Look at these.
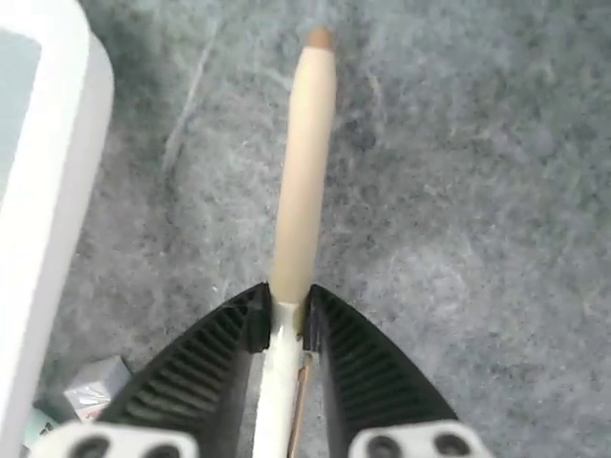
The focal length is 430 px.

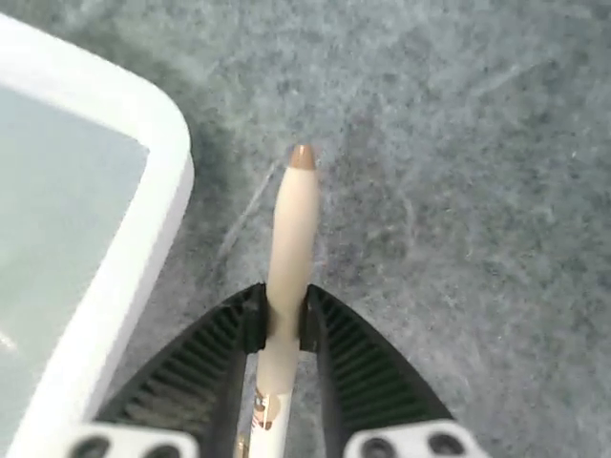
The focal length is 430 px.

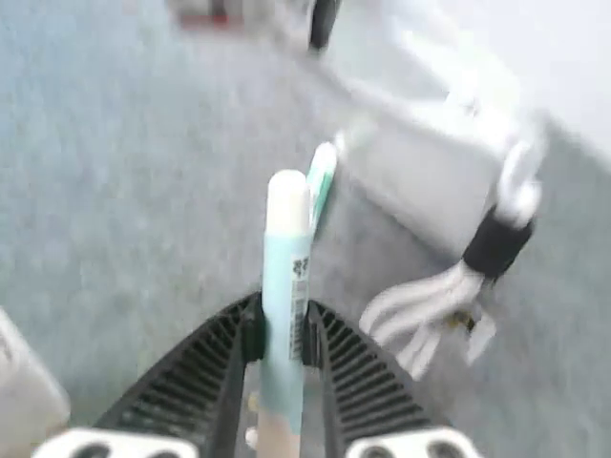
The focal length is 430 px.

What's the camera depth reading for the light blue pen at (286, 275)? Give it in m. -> Around 0.122 m.
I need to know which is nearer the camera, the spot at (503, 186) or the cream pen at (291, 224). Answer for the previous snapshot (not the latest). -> The cream pen at (291, 224).
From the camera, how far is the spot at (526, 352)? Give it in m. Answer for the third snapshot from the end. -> Around 0.153 m.
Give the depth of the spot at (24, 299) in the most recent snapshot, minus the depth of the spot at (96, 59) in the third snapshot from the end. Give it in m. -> 0.192 m.
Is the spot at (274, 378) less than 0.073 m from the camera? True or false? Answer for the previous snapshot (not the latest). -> False.
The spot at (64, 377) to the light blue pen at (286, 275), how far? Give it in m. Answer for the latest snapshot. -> Around 0.222 m.
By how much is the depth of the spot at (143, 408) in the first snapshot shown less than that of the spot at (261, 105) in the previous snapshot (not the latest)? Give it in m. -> 0.051 m.
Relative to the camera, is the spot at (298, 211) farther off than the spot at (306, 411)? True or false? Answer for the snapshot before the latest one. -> False.
